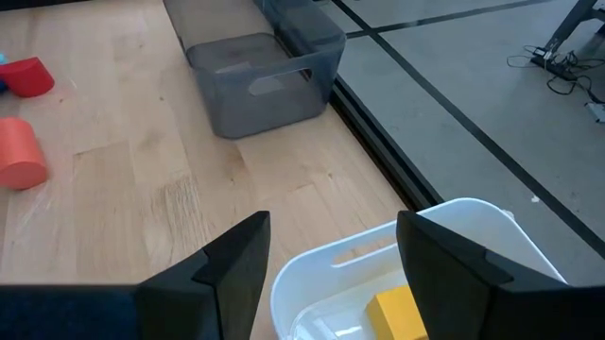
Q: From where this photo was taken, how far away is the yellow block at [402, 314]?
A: 179 millimetres
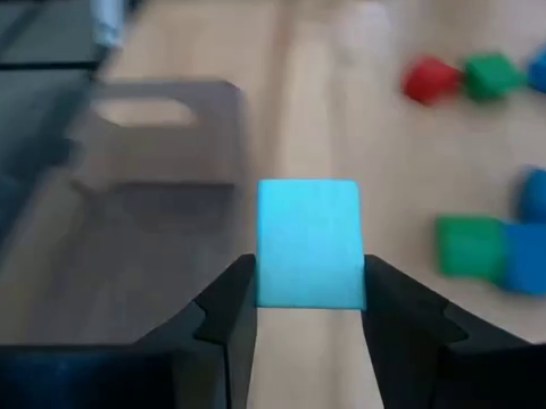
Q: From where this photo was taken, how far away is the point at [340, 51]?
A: 337 millimetres
